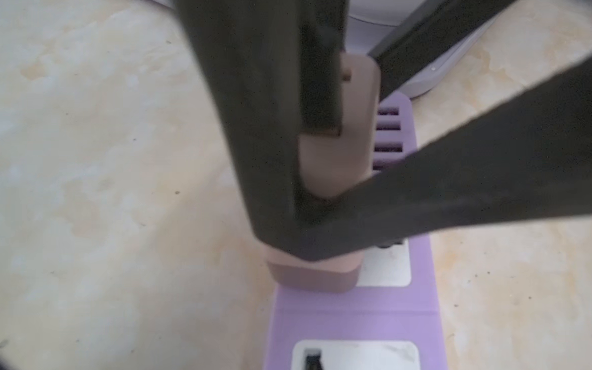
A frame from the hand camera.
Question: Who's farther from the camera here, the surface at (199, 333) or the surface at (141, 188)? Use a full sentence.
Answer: Between the surface at (199, 333) and the surface at (141, 188), the more distant from the lens is the surface at (141, 188).

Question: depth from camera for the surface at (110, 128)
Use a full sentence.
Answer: Seen from the camera, the surface at (110, 128) lies at a depth of 190 millimetres.

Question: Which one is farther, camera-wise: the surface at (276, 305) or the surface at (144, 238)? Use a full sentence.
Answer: Out of the surface at (276, 305) and the surface at (144, 238), the one further from the camera is the surface at (144, 238).

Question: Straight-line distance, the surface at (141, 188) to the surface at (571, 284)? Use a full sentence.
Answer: The surface at (571, 284) lies at a distance from the surface at (141, 188) of about 186 millimetres.

